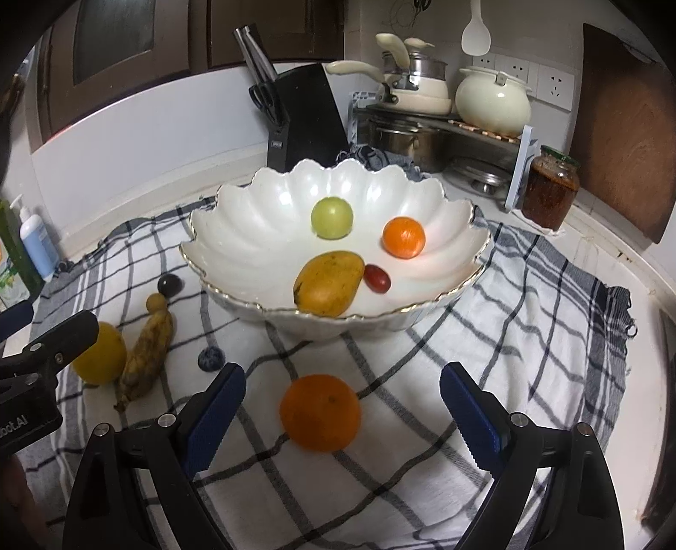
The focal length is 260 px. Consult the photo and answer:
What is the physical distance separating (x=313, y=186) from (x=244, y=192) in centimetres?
9.4

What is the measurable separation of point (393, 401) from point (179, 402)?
0.159 meters

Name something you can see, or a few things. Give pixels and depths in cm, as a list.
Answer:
- orange (320, 412): 12.8 cm
- green fruit (332, 218): 27.9 cm
- red grape (377, 277): 22.4 cm
- mango (330, 283): 19.2 cm
- bowl (267, 239): 30.1 cm

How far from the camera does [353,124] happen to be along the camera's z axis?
55.1cm

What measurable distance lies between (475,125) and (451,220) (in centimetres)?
29.8

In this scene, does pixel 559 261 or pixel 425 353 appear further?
pixel 559 261

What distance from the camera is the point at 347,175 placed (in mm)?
345

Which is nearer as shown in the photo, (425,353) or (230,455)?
(230,455)

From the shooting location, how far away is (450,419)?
0.149 metres

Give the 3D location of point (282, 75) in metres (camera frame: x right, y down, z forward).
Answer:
(-0.098, -0.351, 0.355)

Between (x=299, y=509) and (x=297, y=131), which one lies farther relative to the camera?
(x=297, y=131)

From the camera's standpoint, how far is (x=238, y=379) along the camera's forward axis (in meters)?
0.100

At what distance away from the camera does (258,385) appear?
172 millimetres

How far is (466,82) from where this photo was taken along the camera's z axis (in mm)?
361

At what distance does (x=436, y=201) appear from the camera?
11.39 inches

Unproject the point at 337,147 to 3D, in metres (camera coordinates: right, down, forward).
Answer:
(-0.002, -0.266, 0.504)

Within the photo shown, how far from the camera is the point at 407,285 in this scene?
0.239 metres

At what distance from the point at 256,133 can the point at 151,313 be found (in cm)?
44.7
